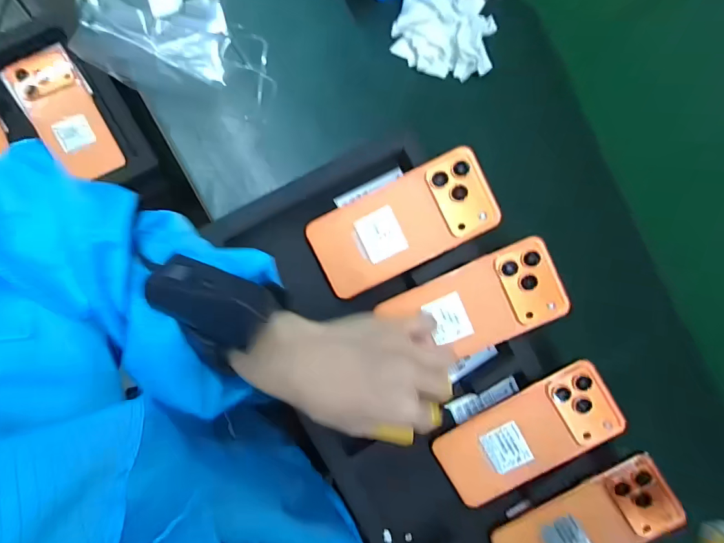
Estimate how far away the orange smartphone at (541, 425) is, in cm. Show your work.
Edges: (446, 476), (609, 390)
Real span across the line of sight ≈ 17.3 cm
Span in the image = sqrt((609 - 446)^2 + (476 - 390)^2) = 184 px
Focal length ≈ 400 px
Depth = focal length * real span / span in the image = 400 * 17.3 / 184 = 37.6 cm
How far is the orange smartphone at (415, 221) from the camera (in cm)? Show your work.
Edges: (321, 265), (488, 181)
Real span across the line of sight ≈ 16.8 cm
Span in the image = sqrt((488 - 321)^2 + (265 - 181)^2) = 187 px
Depth = focal length * real span / span in the image = 400 * 16.8 / 187 = 35.9 cm
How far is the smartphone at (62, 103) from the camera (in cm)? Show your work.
Edges: (28, 56), (106, 175)
Real span across the line of sight ≈ 17.9 cm
Span in the image = sqrt((106 - 28)^2 + (175 - 56)^2) = 142 px
Depth = focal length * real span / span in the image = 400 * 17.9 / 142 = 50.4 cm
